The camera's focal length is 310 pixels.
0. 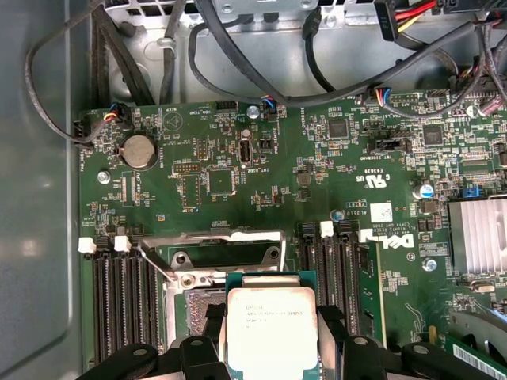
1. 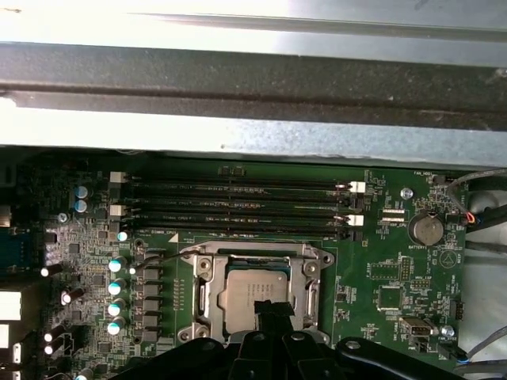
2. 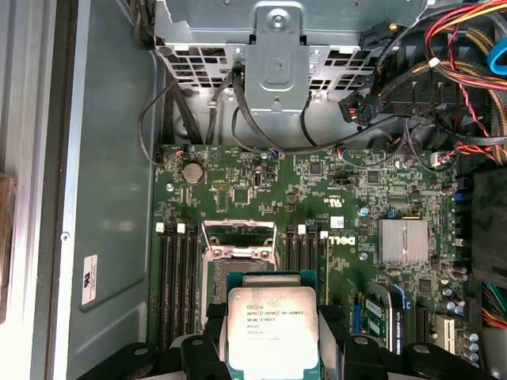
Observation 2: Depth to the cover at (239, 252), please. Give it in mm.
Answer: 304
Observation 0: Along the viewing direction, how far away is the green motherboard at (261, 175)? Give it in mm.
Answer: 192
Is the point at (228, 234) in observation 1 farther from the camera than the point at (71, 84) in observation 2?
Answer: Yes.
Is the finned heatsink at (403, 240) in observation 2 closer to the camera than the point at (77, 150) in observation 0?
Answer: No.
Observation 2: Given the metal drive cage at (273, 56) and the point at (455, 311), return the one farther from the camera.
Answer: point at (455, 311)
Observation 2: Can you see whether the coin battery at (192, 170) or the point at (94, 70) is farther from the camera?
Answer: coin battery at (192, 170)
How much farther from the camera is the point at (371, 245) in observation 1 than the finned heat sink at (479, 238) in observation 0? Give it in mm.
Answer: 35
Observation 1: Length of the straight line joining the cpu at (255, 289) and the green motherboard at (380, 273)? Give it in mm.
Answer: 86
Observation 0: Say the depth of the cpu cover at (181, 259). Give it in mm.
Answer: 191
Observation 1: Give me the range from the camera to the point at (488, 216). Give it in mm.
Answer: 222
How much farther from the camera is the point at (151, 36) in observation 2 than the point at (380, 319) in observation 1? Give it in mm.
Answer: 57
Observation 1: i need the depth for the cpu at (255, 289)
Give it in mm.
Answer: 202
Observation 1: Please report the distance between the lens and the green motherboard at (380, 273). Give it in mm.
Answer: 213
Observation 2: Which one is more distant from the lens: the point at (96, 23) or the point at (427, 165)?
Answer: point at (427, 165)
